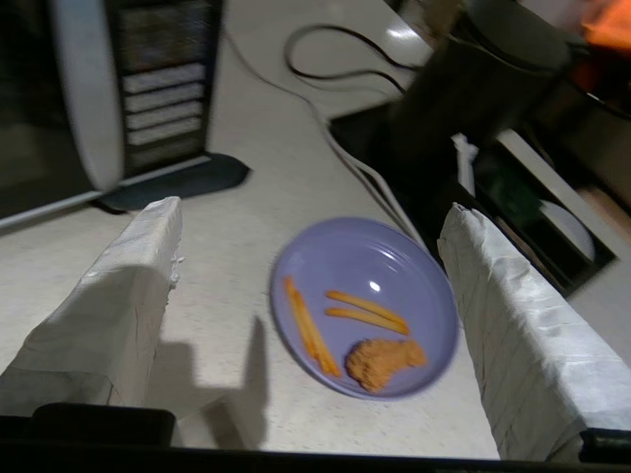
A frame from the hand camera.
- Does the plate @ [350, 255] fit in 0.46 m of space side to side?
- yep
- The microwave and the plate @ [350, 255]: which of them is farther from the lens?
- the plate
